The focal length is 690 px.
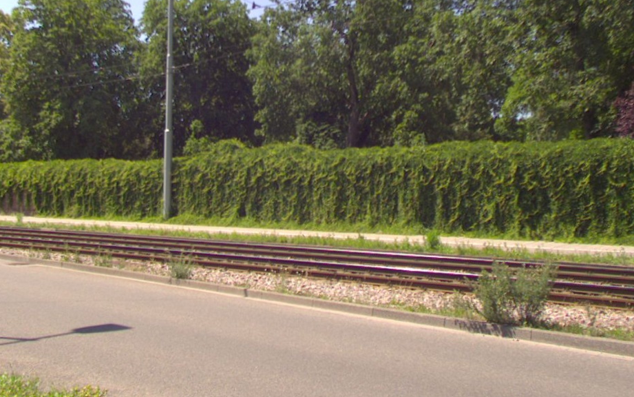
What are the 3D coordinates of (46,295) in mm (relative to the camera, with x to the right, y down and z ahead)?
(-4038, 1404, 9927)

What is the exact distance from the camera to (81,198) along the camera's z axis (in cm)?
3348

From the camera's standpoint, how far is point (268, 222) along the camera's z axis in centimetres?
2668

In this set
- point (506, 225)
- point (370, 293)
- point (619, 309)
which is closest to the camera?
point (619, 309)

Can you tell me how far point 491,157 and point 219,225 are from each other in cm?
1100

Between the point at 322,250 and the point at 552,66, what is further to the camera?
the point at 552,66

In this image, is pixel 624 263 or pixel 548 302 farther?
pixel 624 263

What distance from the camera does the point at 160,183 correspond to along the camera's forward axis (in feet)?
99.2

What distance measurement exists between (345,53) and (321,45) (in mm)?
3645

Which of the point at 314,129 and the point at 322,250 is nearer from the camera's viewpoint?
the point at 322,250

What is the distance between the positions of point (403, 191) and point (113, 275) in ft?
42.1

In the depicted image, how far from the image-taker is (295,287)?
1093 centimetres

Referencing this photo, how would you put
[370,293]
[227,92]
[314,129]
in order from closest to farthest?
[370,293]
[227,92]
[314,129]

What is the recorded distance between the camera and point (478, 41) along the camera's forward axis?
28.8 metres

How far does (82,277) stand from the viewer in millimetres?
12326

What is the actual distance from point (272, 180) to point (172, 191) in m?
5.60

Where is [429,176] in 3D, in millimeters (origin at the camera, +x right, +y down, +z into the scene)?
(3621, -725, 23035)

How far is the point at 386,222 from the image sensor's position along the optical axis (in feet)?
78.0

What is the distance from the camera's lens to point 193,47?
40.4 m

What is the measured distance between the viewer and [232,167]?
91.2ft

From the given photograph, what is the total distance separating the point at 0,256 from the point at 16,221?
20.4 meters

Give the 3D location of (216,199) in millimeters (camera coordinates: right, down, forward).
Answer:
(-4214, 55, 28253)

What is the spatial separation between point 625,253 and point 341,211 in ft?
35.8
